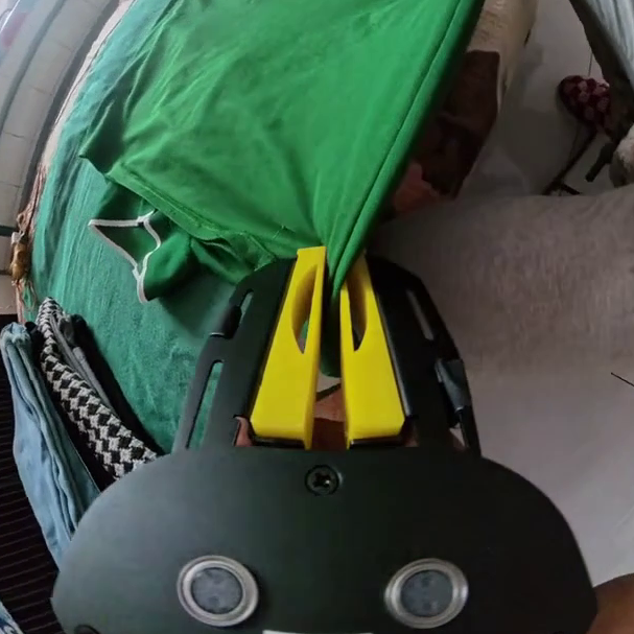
depth reading for the spot at pixel (294, 436) (centimeters)	7
farther from viewpoint the spot at pixel (463, 85) vs the spot at pixel (98, 90)	spot at pixel (98, 90)
sensor-to-spot at pixel (101, 391) distance (centimeters)	38
camera range to the spot at pixel (409, 402) (centimeters)	7
distance from camera to the spot at pixel (372, 437) (centimeters)	7
the spot at pixel (402, 417) depth value (centimeters)	7
